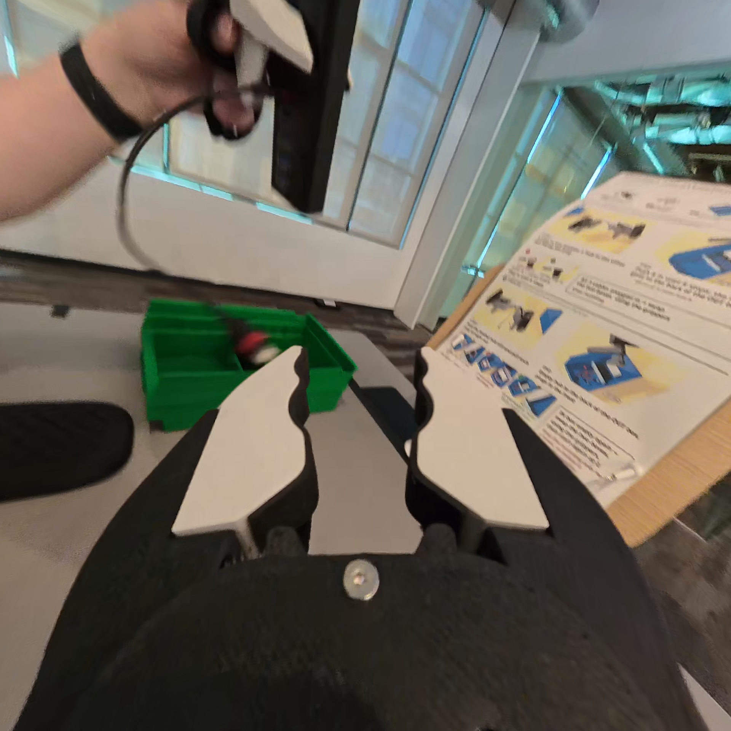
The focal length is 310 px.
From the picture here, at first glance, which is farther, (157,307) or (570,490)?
(157,307)

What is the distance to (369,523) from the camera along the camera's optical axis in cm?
39.4

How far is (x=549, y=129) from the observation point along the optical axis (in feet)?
11.978

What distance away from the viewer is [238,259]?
2.719 m

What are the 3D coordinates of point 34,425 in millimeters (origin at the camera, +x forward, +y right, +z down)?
(339, -366, 66)

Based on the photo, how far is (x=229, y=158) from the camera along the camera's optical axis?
2.353 meters

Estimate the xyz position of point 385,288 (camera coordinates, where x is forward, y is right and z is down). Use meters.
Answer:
(3.675, 0.240, -0.924)

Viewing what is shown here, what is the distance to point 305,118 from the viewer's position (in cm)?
20.7

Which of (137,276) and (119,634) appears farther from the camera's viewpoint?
(137,276)

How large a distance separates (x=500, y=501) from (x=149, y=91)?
372 millimetres

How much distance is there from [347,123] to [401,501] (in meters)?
3.135

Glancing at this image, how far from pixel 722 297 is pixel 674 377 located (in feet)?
0.300

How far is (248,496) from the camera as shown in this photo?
0.067m

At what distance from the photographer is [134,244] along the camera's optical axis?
228.2cm

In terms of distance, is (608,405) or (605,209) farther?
(605,209)

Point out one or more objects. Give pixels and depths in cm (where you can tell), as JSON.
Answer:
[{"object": "green bin", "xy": [328, 367]}, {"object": "instruction board", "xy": [593, 336], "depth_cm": 35.8}]

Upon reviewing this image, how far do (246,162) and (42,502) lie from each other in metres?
2.809

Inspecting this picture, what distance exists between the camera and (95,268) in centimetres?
229.5
